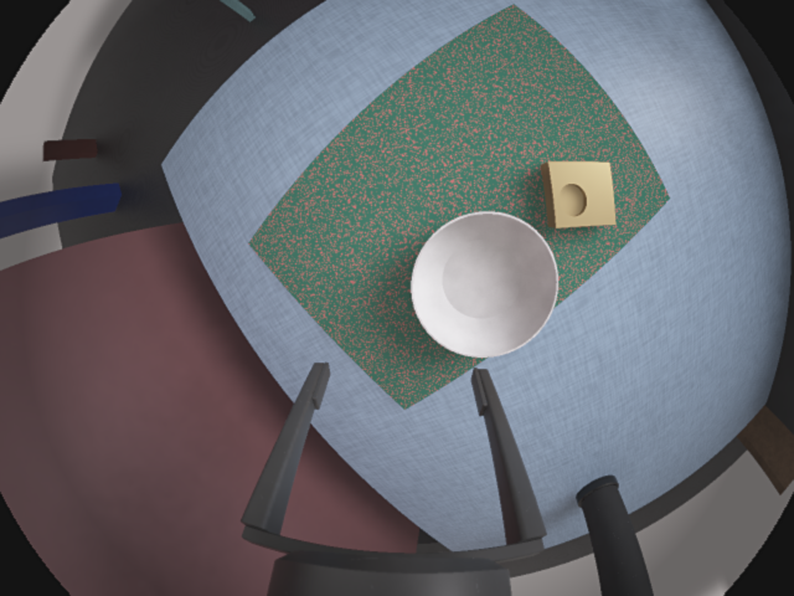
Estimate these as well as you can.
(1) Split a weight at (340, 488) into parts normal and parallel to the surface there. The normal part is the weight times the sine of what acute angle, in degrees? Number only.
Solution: 0
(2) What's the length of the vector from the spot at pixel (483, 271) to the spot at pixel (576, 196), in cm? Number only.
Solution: 12.0
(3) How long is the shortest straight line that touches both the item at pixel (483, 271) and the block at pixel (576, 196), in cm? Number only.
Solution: 2.2
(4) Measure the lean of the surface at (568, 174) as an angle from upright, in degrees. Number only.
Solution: 90
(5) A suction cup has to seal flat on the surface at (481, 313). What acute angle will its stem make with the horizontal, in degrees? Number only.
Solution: 87
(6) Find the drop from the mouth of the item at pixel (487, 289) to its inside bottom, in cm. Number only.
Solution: 3.3
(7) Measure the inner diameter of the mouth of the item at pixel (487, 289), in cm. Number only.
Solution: 13.0
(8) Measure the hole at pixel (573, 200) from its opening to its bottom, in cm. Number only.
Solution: 0.6
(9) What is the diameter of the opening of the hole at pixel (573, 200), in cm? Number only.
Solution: 3.1
